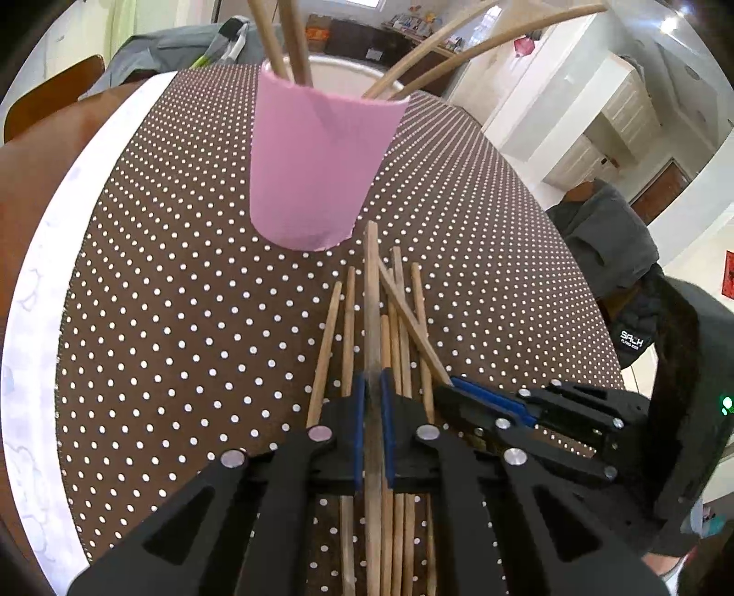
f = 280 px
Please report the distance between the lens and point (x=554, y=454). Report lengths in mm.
65
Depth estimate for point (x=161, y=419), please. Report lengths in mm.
105
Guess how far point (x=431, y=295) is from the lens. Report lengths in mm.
198
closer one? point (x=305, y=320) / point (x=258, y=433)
point (x=258, y=433)
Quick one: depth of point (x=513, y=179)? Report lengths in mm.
384
